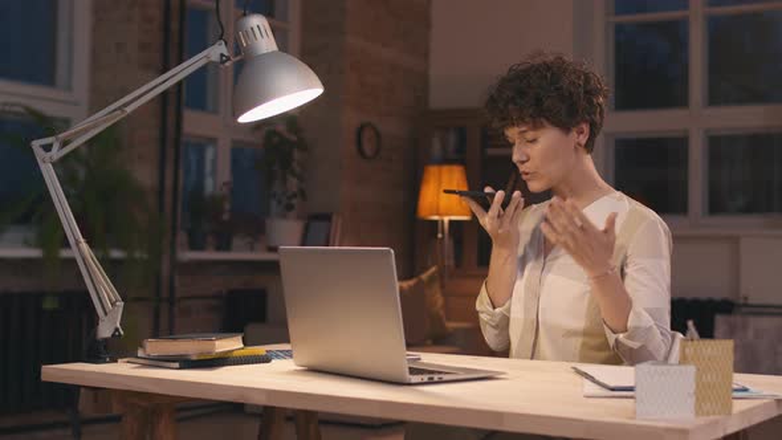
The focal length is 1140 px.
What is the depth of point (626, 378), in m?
2.08
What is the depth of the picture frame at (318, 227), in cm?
718.8
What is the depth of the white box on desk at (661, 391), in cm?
174.3
